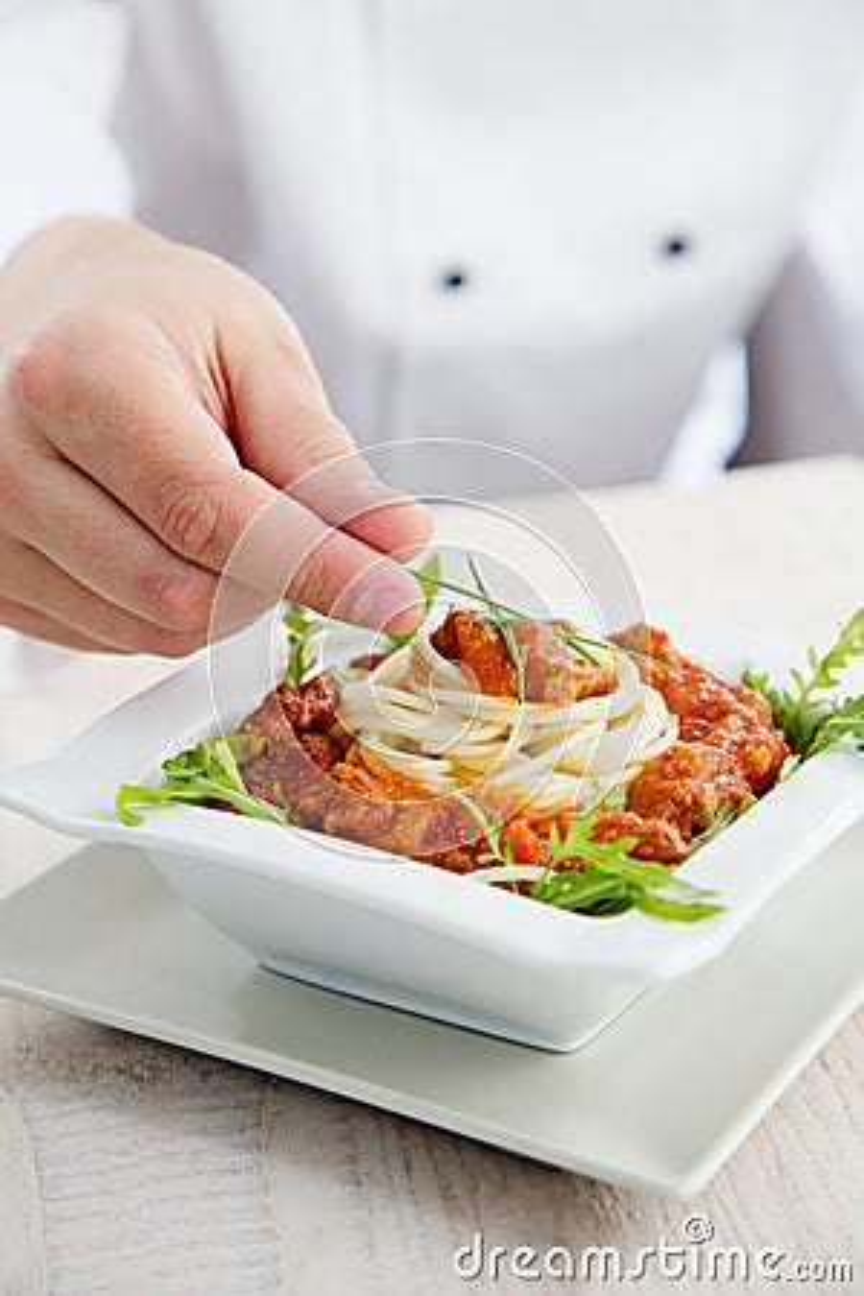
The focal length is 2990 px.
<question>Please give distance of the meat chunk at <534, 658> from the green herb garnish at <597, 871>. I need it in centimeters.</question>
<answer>6.4 centimeters</answer>
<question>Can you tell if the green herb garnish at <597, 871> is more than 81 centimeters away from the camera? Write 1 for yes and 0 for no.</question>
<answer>0</answer>
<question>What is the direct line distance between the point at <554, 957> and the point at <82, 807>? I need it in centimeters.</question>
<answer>11.4 centimeters</answer>
